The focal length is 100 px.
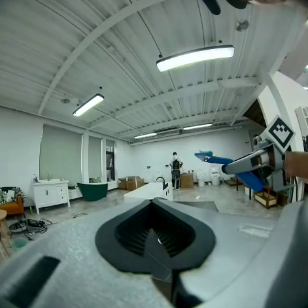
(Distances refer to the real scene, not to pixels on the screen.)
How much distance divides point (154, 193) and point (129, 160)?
13.435 ft

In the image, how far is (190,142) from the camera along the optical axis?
4971 mm

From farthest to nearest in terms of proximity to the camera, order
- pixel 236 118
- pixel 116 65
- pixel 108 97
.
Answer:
1. pixel 236 118
2. pixel 108 97
3. pixel 116 65

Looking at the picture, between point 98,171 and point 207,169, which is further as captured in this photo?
point 207,169

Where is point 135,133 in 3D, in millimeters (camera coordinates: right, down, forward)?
(-889, -961, 4531)

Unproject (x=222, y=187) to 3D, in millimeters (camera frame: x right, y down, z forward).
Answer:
(2784, 1361, 3521)

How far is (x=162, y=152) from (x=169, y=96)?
3486mm

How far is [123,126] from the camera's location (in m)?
4.053

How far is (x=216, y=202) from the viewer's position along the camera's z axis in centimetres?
227.8

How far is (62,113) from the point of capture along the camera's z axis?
7.358 ft

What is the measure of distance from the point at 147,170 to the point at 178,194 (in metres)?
2.617

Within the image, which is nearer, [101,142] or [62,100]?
[62,100]

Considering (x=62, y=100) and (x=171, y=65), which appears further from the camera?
(x=62, y=100)

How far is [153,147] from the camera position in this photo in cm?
560.4

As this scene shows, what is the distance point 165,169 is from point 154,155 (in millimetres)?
965

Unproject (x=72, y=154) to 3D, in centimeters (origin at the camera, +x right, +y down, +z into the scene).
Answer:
(-295.6, 0.9, 292.3)

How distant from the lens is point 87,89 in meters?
1.682

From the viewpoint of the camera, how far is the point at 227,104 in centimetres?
270.3

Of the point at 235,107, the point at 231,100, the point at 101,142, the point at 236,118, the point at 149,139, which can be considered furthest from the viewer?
the point at 149,139

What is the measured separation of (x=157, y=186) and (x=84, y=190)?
92.36 inches

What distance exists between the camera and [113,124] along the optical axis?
3.804 metres

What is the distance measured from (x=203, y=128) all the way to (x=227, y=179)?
9.170 feet

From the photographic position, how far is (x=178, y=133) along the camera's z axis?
4.906 m
